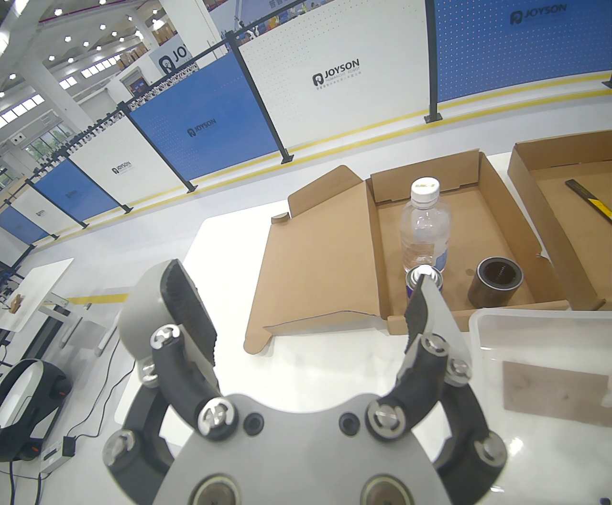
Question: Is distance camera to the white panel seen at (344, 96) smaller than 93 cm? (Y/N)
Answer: N

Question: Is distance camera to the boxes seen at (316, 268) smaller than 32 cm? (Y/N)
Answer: N

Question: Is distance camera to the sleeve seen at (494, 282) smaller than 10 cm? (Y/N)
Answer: N

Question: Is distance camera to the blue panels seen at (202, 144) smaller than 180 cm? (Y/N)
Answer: N

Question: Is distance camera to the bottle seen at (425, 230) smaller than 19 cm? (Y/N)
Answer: N

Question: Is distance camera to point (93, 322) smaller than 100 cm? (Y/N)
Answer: N

